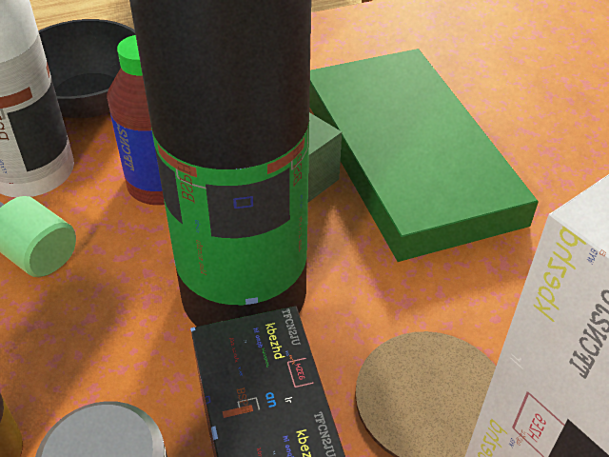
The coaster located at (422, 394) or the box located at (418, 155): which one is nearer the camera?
the coaster
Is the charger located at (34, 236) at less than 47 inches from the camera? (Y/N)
Y
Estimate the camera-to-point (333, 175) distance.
24.1 inches
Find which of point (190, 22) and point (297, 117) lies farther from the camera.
point (297, 117)
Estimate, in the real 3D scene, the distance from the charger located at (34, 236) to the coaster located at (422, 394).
10.9 inches
